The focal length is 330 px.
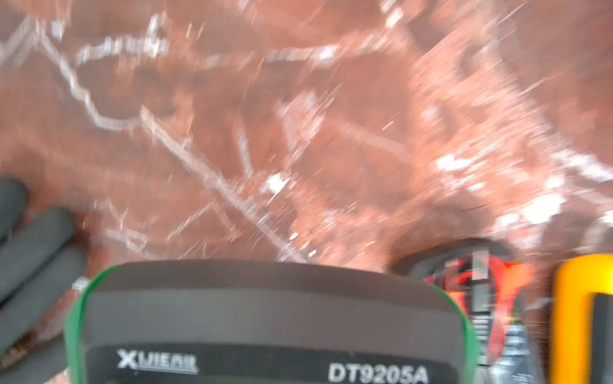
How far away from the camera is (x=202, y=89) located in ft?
0.654

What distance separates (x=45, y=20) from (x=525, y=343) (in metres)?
0.328

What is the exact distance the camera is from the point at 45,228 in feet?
0.526

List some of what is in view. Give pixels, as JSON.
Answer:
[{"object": "multimeter", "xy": [271, 326]}]

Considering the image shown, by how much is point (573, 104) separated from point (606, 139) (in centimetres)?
3.1

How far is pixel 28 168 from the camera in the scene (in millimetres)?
179

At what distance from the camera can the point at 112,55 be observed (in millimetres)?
191

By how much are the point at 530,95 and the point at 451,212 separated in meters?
0.086

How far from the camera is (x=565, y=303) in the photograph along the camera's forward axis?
0.685 feet

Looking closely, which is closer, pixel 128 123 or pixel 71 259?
pixel 71 259

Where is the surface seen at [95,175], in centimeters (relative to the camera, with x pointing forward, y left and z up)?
(18.5, 12.8, 0.9)

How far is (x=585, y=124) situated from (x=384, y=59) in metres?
0.138

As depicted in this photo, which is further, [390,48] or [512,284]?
[390,48]

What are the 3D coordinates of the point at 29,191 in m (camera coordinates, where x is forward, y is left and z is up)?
(0.178, 0.166, 0.000)

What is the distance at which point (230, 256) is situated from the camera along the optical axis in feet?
0.646

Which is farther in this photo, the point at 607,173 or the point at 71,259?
the point at 607,173

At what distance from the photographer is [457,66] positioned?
22.7 centimetres

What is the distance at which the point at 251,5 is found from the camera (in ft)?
0.680
